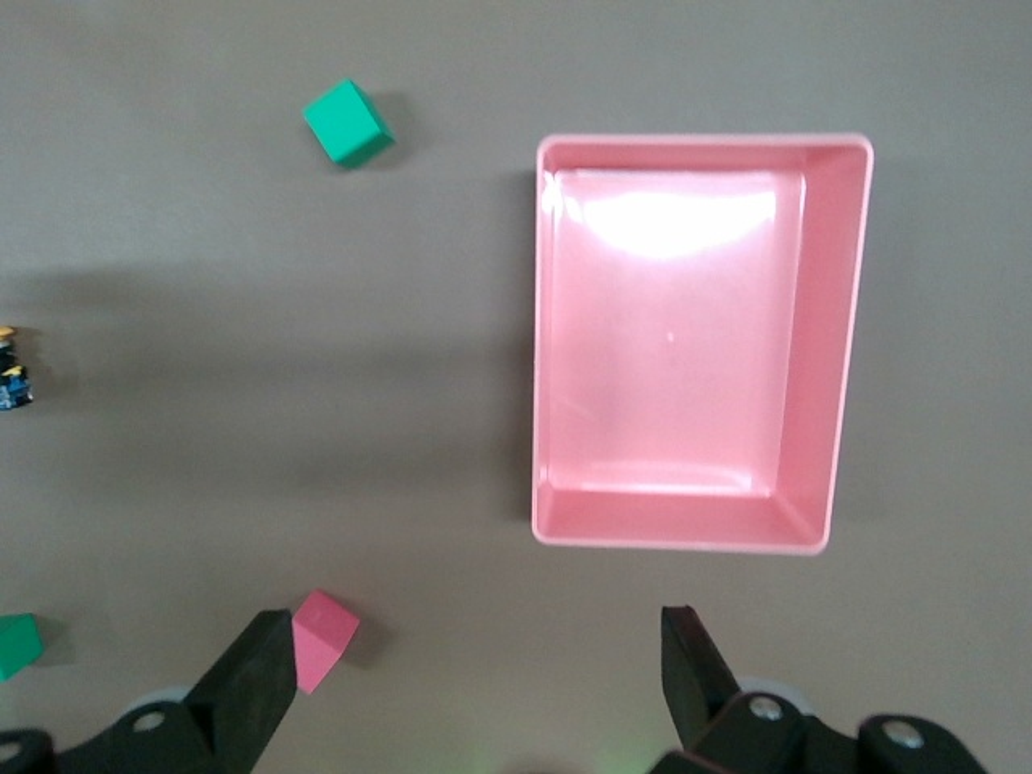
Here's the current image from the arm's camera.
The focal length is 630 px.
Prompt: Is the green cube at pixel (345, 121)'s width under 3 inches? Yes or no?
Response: yes

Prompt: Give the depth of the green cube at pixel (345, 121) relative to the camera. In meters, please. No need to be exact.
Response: 0.51

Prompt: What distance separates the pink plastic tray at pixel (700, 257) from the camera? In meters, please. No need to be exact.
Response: 0.56

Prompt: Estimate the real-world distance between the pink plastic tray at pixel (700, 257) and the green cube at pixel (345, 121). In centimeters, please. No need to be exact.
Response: 33

